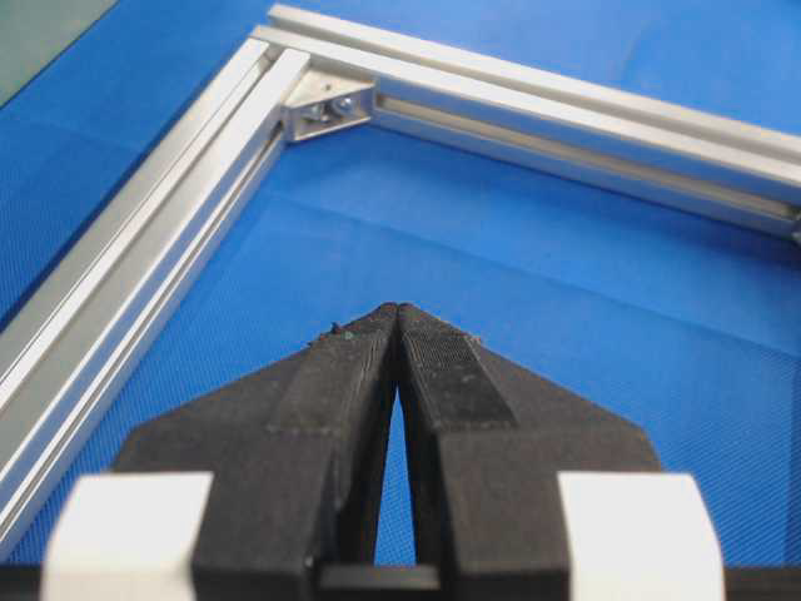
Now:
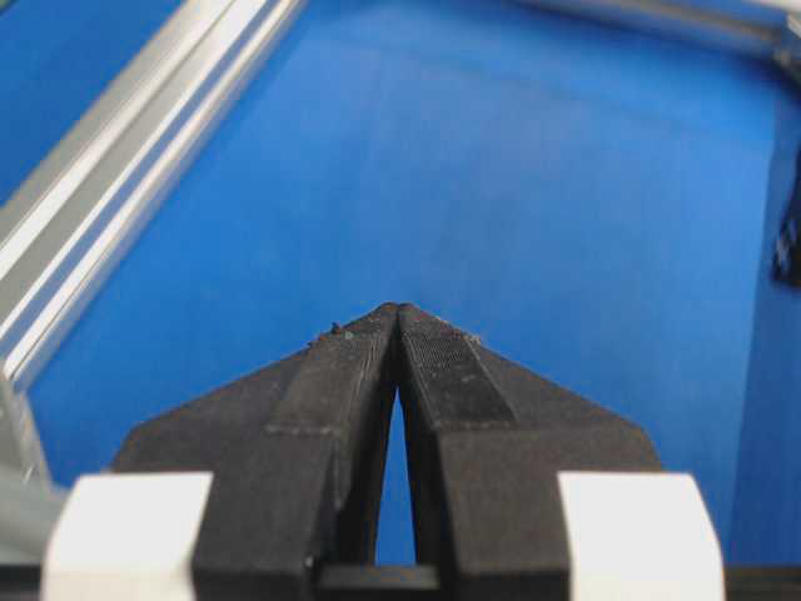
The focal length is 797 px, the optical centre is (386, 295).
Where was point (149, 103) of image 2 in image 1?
[75, 321]
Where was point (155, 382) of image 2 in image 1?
out of view
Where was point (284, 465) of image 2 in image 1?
on the gripper
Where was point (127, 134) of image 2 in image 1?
[43, 367]
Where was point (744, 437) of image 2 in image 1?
out of view
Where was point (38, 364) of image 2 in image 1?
out of view
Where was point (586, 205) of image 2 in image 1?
hidden
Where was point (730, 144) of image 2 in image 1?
[759, 353]
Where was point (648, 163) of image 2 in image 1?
[666, 380]
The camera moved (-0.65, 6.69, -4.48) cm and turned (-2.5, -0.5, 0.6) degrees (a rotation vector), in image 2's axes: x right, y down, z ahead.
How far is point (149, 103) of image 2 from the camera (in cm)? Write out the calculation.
Same point in image 1: (75, 321)
Lens distortion: small
Corrected for the turn = (75, 321) rotated by (2.5, 0.5, -0.6) degrees = (83, 289)
Parallax in y = 289 - 103 = 186 px
Pixels from centre = 289 - 295 = -6 px
Depth = (focal length · move down - pixels from centre · move ahead) / parallax = (797 · 6.69 - (-6) · (-4.48)) / 186 = (5331.93 - 26.88) / 186 = 5305.05 / 186 = 28.5 cm
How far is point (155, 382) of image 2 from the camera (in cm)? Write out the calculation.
Same point in image 1: out of view, so can't triangulate
Estimated depth ≈ 24.6 cm
